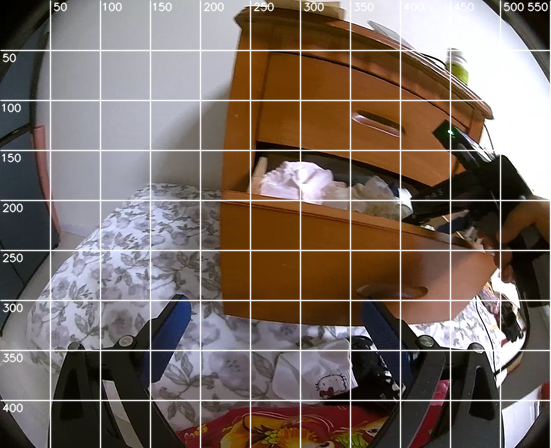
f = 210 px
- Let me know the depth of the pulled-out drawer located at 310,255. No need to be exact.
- Approximately 18 cm
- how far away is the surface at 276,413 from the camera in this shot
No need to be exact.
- Approximately 18 cm
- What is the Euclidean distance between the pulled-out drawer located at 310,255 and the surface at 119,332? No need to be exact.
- Approximately 38 cm
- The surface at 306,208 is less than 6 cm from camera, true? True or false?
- False
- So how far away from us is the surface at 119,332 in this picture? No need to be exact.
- Approximately 29 cm
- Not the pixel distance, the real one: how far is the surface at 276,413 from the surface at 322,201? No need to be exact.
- Approximately 27 cm
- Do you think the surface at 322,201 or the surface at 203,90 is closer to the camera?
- The surface at 322,201
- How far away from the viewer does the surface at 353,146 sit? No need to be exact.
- Approximately 30 cm
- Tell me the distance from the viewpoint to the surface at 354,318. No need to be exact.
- Approximately 24 cm
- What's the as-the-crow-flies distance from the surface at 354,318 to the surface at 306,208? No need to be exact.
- Approximately 17 cm
